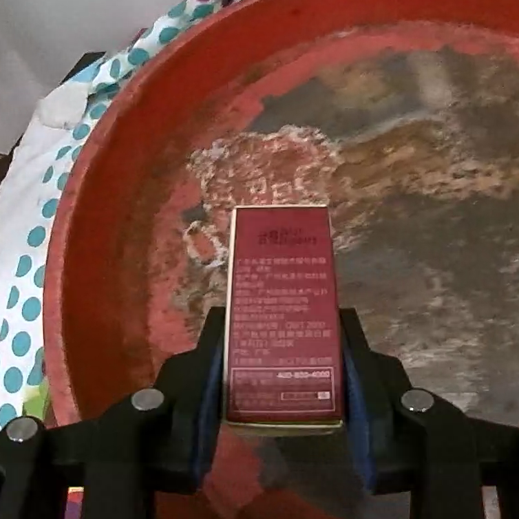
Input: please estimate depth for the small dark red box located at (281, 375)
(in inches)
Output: It's about 3.7 in away.
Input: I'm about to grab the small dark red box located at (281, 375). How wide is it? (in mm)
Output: Just about 27 mm.
